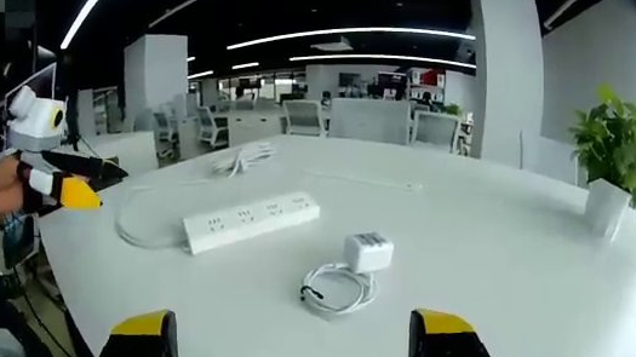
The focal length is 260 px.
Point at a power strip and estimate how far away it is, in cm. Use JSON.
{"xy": [251, 220], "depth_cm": 35.3}
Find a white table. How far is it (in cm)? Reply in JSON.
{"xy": [488, 280], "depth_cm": 23.7}
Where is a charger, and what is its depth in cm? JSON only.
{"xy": [368, 251], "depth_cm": 25.8}
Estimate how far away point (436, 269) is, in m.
0.27
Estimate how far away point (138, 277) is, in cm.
26.6
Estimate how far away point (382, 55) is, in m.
4.49
